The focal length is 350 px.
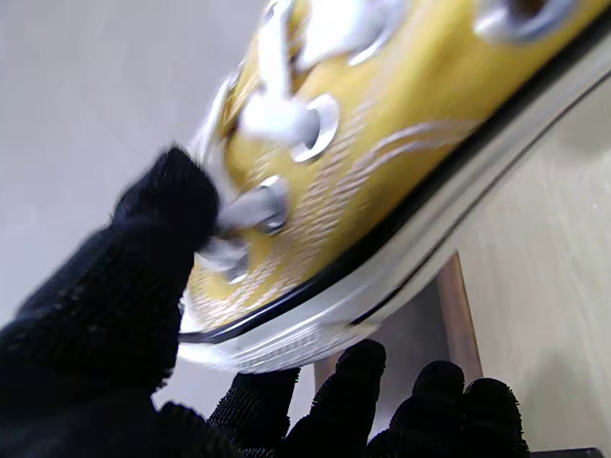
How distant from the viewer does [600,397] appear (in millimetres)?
263

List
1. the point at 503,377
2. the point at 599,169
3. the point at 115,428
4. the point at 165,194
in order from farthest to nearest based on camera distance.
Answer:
the point at 503,377 > the point at 599,169 > the point at 165,194 > the point at 115,428

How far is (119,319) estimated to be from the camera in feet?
0.188

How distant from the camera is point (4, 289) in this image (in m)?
0.433

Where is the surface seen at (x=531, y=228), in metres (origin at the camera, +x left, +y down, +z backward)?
(-0.219, -0.001, -0.340)

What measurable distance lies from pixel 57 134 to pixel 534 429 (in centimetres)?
69.6

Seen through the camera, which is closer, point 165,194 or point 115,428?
point 115,428

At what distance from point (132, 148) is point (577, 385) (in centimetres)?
59.7

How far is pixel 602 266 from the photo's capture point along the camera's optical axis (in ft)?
0.866

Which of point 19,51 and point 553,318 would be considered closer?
point 553,318

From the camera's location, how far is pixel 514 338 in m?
0.364

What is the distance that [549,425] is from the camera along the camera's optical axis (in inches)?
12.40

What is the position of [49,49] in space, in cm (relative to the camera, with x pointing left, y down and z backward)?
(39.4, -27.6, -53.6)

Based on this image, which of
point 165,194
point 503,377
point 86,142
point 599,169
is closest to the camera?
point 165,194

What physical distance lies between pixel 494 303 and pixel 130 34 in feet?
2.180

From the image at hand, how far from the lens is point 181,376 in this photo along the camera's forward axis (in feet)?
1.317

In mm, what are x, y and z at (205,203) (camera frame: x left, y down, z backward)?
(23, -6, -80)

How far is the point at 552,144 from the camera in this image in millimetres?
313

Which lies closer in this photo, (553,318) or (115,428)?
(115,428)

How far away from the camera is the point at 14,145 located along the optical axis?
0.487 metres

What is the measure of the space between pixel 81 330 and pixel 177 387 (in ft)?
1.320

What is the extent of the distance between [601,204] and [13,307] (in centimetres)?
62.8

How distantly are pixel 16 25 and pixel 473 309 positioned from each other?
2.572 ft
